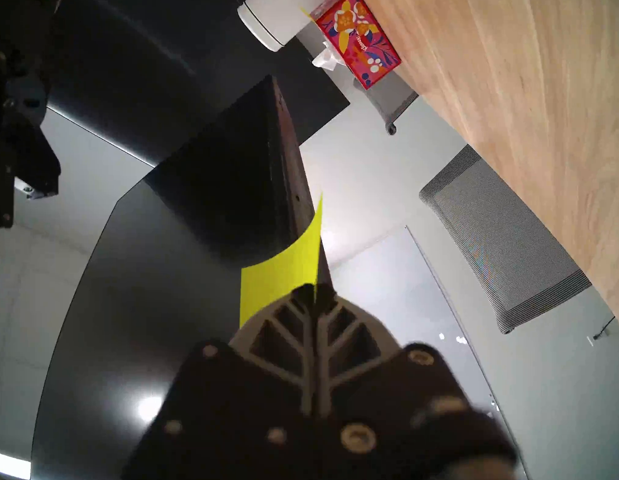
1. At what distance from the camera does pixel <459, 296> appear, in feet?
7.5 ft
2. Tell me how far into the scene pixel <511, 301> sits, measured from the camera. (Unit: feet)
2.1 ft
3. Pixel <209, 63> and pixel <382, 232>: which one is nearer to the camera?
pixel <209, 63>
